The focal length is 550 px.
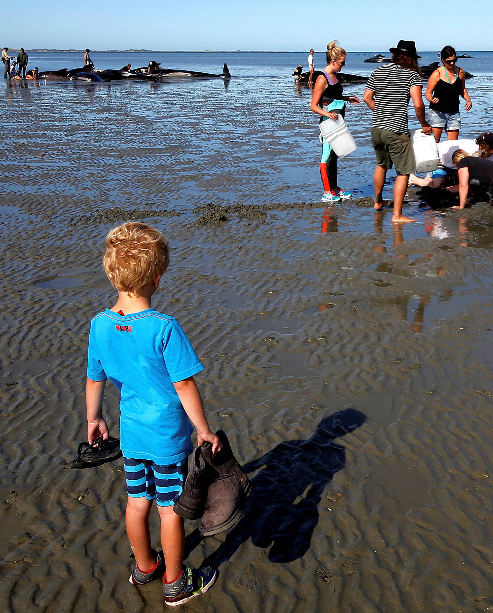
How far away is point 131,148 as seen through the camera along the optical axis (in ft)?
42.1

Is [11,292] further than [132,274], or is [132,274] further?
[11,292]

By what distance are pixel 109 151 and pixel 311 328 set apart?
31.3ft

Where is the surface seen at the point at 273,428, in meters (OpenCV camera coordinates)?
(0.17, 0.76, 3.41)

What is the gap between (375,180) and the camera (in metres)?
7.50

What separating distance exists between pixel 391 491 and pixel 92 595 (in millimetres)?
1538

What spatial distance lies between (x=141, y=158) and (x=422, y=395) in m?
9.50

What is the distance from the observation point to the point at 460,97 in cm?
2219

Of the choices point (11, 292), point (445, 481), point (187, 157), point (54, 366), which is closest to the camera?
point (445, 481)

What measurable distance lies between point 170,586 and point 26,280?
13.5ft

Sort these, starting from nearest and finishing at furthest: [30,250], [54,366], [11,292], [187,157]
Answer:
[54,366], [11,292], [30,250], [187,157]

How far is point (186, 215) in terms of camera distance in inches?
304

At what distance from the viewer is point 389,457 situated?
310 centimetres

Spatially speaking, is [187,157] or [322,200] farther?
[187,157]

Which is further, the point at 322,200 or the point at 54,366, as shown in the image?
the point at 322,200

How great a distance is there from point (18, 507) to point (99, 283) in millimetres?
2997

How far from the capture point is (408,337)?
435cm

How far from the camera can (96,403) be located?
2.33 meters

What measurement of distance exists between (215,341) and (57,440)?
150 cm

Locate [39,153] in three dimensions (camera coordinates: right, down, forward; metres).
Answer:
(-4.66, -3.45, 12.31)

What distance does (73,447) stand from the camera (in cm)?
331

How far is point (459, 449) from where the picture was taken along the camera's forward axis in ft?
10.3

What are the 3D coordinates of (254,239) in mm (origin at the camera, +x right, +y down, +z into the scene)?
(99, -820, 6676)
